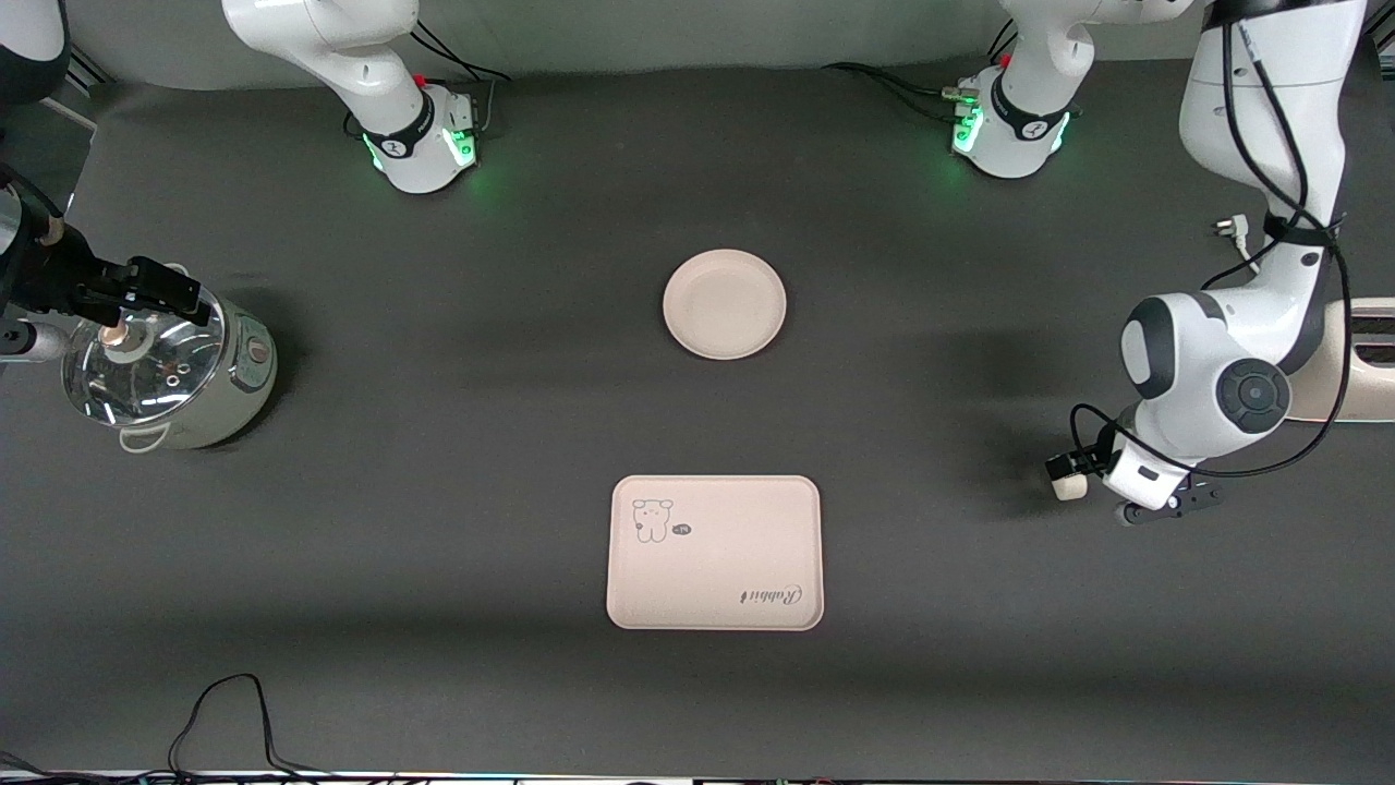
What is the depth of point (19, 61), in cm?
43.2
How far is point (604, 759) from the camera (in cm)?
93.9
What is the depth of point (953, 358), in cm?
111.2
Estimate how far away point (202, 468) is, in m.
1.108
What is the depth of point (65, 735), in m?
0.985
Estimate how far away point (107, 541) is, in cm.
107.3
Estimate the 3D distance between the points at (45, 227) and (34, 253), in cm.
2.3
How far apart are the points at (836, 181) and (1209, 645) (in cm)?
88.2
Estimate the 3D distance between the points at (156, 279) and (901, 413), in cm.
91.9
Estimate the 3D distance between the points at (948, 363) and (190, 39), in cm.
145.9
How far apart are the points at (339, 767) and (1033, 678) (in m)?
0.936
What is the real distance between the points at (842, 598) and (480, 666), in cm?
51.4
